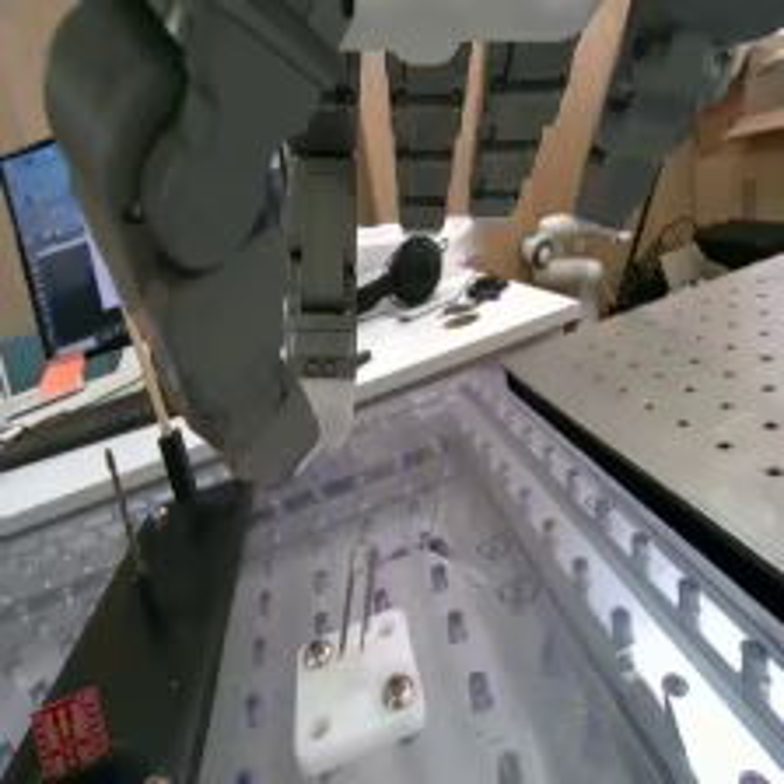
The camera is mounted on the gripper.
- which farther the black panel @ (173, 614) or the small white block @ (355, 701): black panel
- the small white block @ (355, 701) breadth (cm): 3.9
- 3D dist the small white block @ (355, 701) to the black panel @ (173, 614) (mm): 105
